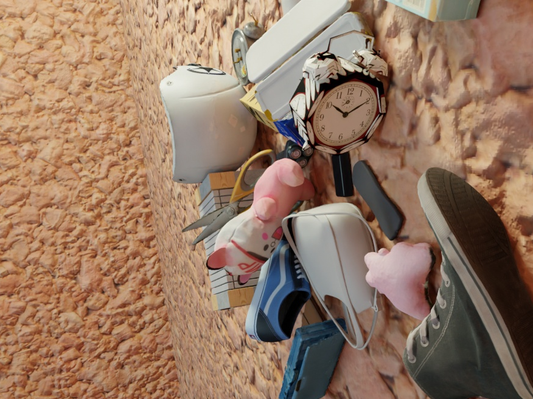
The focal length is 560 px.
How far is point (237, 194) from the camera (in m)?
0.962
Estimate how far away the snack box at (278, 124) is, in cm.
91.7
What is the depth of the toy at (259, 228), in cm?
89.5
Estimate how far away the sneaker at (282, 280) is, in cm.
95.0
